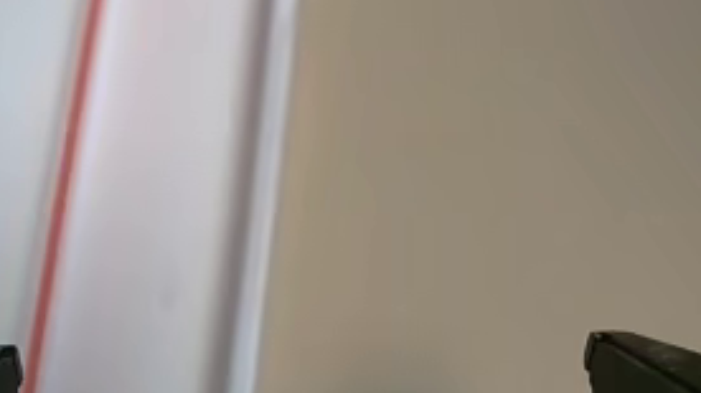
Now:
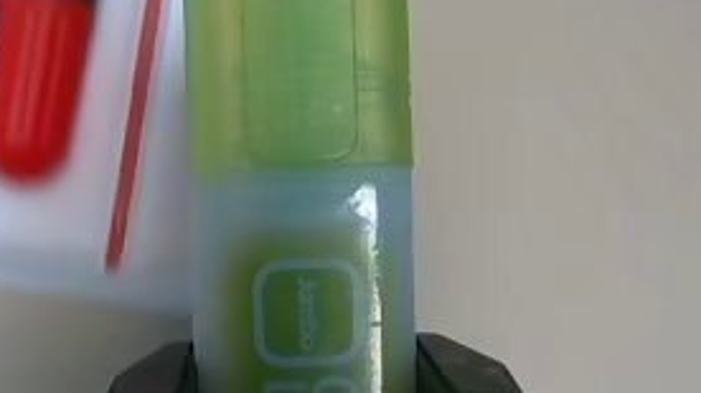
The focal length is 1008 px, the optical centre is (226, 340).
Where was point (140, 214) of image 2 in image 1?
out of view
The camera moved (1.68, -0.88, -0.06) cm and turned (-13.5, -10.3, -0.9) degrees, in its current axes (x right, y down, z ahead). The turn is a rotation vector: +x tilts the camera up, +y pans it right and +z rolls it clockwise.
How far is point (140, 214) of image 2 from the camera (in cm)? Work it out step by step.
Same point in image 1: out of view, so can't triangulate
Depth ≈ 18.5 cm
